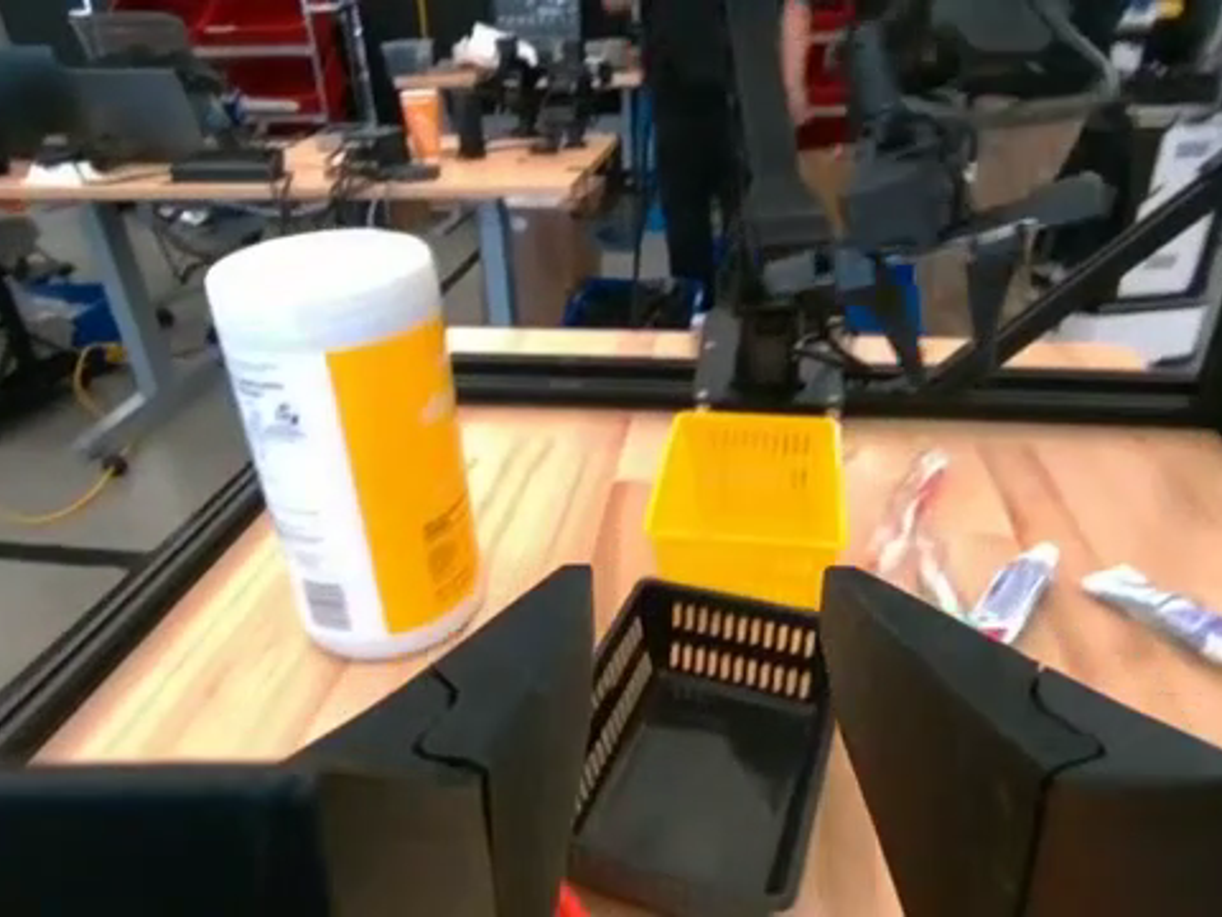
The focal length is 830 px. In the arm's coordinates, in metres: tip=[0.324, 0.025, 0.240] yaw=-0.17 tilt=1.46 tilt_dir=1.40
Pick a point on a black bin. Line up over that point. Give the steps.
Black bin: pixel (693, 727)
Where the gripper would land: below the image
Error right in the image ≈ 0.013 m
Error up in the image ≈ 0.221 m
Image right, in the arm's axes = (cos(yaw), sin(yaw)) = (cos(-0.17), sin(-0.17)) = (0.986, -0.169)
Image up, in the arm's axes = (-sin(yaw), cos(yaw)) = (0.169, 0.986)
Move = error right × image right + error up × image up = 0.013 × (0.986, -0.169) + 0.221 × (0.169, 0.986) = (0.050, 0.216) m
New position = tip + move = (0.324, 0.025) + (0.050, 0.216) = (0.374, 0.241) m
Length of the move = √(0.050² + 0.216²) = 0.222 m
Lined up before the move (within 0.02 m)? 0.222 ≥ 0.02, so no
